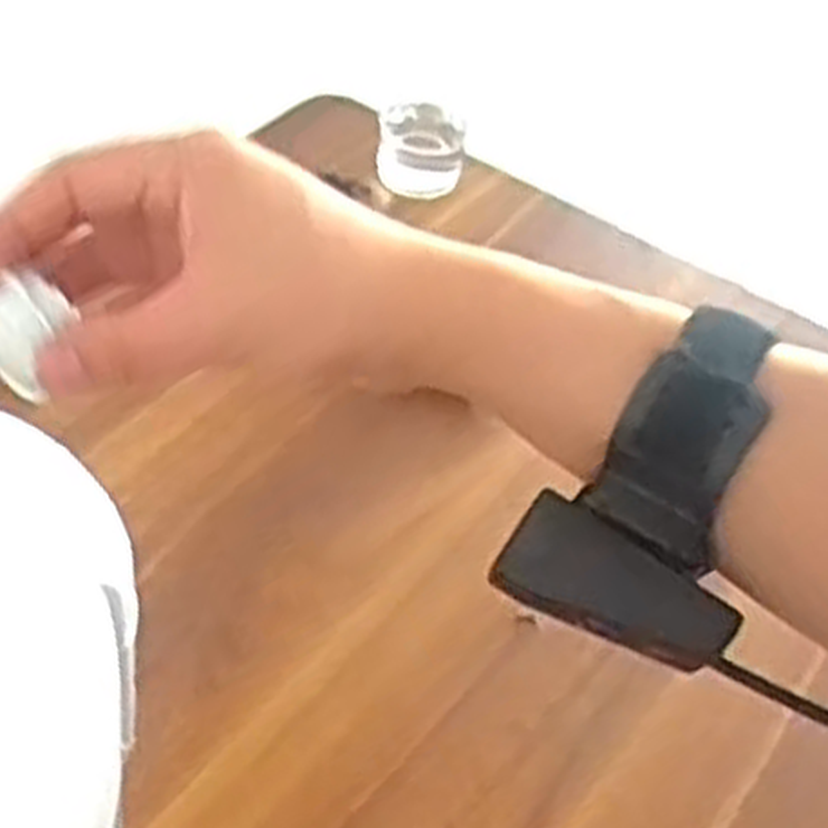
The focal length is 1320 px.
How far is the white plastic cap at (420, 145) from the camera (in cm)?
79.3
